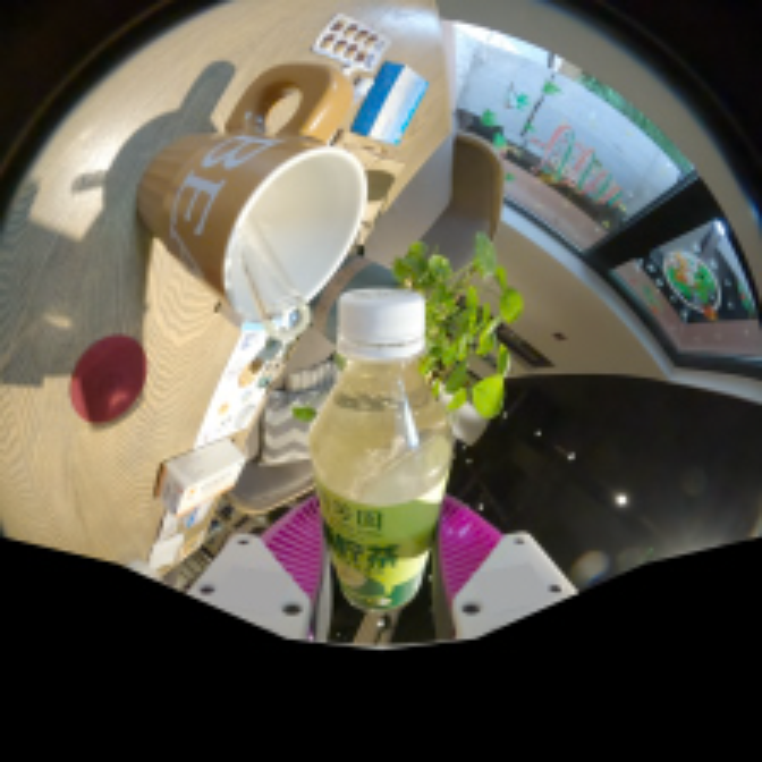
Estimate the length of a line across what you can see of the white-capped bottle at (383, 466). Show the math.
Real span ≈ 4.5 cm
Edges: (314, 466), (450, 466)
Span in the image = 450 − 314 = 136 px
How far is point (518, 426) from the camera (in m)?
4.446
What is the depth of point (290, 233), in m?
0.152
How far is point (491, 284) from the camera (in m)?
2.473
